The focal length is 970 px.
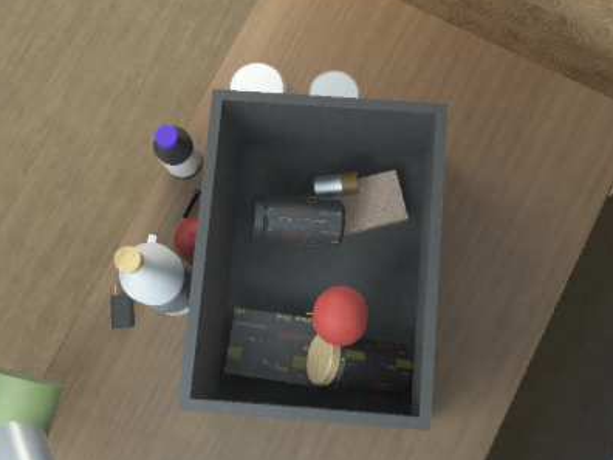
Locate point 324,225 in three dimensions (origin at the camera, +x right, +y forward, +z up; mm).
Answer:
(25, 1318, 7)

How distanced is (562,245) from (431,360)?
34.8 cm

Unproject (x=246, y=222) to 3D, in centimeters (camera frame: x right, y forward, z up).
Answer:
(-8.7, 141.9, 1.2)

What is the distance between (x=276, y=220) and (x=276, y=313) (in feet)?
0.421

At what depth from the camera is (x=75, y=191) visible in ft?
7.120

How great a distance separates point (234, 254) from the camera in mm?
1412

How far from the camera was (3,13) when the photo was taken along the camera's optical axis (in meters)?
2.255

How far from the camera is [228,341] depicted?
1390 millimetres

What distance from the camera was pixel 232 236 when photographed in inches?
55.49

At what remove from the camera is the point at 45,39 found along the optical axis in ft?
7.342

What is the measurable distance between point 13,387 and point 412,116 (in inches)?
22.85

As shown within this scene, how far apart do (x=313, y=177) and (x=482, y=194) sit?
249mm

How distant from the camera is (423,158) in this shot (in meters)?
1.420

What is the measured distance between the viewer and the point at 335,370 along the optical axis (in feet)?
4.103

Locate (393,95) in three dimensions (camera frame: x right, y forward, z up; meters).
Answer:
(0.132, 1.442, 0.203)

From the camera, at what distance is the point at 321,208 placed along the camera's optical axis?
132.2 cm
